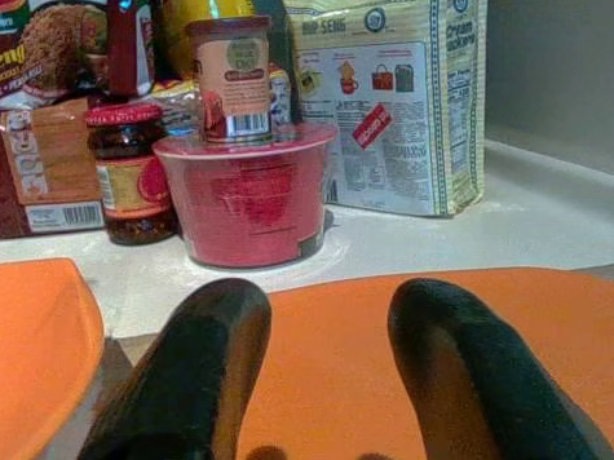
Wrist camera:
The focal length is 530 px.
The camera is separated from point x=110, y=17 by 417mm.
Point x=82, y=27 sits 414mm from the camera.
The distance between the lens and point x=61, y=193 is 451mm.
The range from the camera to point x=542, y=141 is 474mm.
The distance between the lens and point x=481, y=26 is 414mm.
